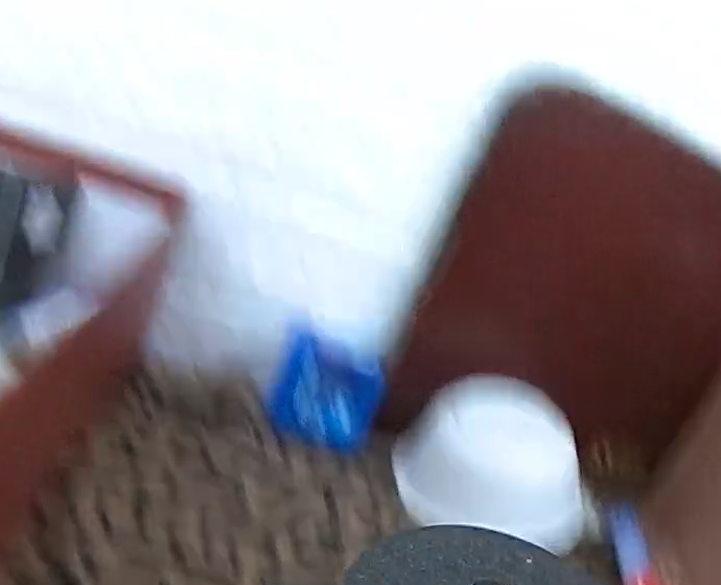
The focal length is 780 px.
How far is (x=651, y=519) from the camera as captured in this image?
0.506 metres

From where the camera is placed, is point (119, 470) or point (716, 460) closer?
point (119, 470)

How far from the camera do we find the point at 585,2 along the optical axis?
0.425 meters

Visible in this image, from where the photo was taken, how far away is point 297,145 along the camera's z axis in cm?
45.0

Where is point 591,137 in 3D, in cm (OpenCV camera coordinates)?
(13.4, -9.4, 44.1)

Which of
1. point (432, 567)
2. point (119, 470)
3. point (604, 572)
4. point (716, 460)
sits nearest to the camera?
point (432, 567)

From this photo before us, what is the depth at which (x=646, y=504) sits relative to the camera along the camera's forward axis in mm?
521

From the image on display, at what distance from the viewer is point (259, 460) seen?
410 millimetres

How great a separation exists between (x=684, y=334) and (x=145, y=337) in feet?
1.134

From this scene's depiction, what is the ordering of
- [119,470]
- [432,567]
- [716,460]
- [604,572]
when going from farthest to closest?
[716,460] > [604,572] > [119,470] > [432,567]

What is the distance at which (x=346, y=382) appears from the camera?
1.471 ft

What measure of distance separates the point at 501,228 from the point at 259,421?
0.182 meters

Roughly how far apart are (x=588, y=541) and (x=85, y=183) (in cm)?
36.7

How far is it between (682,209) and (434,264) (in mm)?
160

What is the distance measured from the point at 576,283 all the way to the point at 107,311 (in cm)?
28.9

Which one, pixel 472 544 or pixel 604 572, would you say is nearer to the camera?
pixel 472 544

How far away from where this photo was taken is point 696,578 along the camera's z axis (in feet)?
1.426

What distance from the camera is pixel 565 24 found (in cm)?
43.0

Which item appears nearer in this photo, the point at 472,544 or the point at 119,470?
the point at 472,544

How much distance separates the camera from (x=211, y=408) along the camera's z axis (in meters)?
0.436

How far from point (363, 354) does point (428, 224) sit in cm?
8.9

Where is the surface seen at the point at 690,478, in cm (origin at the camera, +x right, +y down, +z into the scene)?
(22.3, 12.0, 48.3)

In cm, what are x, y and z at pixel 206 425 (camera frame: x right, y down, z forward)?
(-8.5, 7.2, 42.1)
